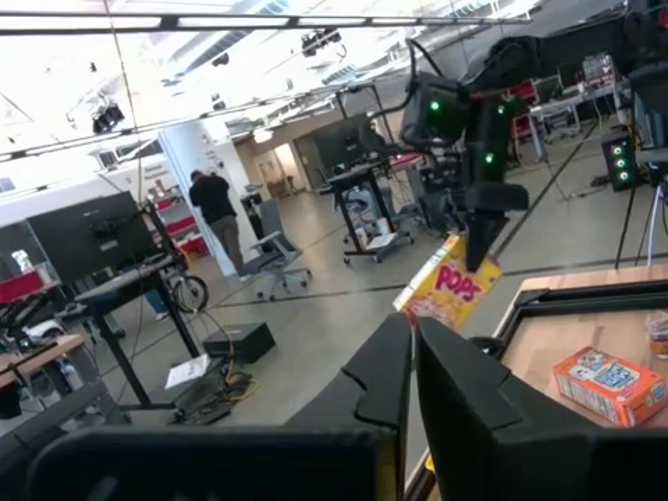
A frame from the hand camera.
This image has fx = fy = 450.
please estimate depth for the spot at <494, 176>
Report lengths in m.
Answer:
0.458 m.
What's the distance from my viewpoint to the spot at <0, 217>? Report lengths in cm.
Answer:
438.9 cm.
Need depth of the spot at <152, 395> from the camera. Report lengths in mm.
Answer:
3077 mm.
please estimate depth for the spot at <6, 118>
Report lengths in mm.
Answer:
4375 mm.
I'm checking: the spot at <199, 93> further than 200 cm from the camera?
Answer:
Yes.
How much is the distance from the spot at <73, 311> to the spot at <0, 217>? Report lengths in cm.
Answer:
277.5 cm.
